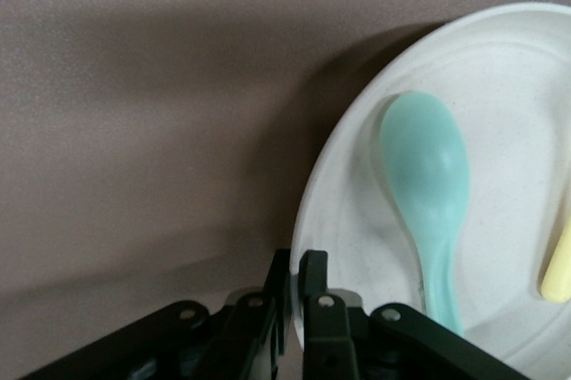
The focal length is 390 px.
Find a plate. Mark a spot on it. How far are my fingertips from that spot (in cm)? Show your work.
Where the fingertips would meet: pixel (299, 290), depth ≈ 16.4 cm
Plate: pixel (528, 75), depth ≈ 17.9 cm
Forward = object depth − fingertip depth = 17.9 − 16.4 = 1.5 cm
Right of the fingertips ≈ 10.5 cm
Down from the fingertips ≈ -9.3 cm
Total distance = √(forward² + right² + down²) = √(1.5² + 10.5² + (-9.3)²) = 14.1 cm
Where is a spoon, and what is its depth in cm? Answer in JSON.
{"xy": [420, 139], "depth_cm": 15.6}
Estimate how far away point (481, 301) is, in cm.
20.4
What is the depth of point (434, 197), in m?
0.158
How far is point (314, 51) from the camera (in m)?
0.149
